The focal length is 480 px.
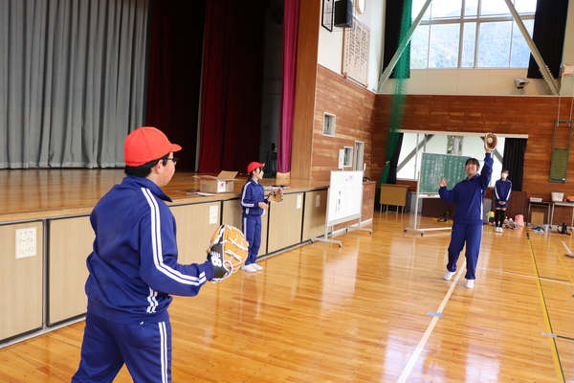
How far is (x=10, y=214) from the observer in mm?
3307

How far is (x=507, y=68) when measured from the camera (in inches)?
541

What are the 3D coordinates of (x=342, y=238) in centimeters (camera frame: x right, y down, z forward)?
(104, 90, 917)

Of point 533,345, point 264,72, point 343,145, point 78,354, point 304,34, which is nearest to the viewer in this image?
point 78,354

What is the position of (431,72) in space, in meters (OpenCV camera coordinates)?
(4.35, -3.57, 14.49)

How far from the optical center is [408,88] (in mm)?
14727

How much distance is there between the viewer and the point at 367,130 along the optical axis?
14.3 m

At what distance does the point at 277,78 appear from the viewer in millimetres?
14156

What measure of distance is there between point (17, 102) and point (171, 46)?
441 cm

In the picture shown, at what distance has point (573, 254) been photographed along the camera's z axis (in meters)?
8.70

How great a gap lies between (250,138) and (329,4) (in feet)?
15.5

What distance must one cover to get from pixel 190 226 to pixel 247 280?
963mm

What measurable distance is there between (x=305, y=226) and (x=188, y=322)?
4.25m

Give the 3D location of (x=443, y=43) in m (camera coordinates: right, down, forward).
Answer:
(4.72, -4.46, 14.57)

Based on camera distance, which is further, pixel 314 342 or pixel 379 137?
pixel 379 137

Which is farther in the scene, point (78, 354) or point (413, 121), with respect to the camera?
point (413, 121)

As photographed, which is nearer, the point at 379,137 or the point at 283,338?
the point at 283,338

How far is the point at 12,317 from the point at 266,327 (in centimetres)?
194

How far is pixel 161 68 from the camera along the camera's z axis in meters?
11.9

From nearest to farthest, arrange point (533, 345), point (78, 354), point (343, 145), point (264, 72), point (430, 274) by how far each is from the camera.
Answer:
1. point (78, 354)
2. point (533, 345)
3. point (430, 274)
4. point (343, 145)
5. point (264, 72)

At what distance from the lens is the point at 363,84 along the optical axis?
13211 mm

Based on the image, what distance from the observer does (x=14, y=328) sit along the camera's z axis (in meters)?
3.47

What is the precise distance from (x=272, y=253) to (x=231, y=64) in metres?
6.97
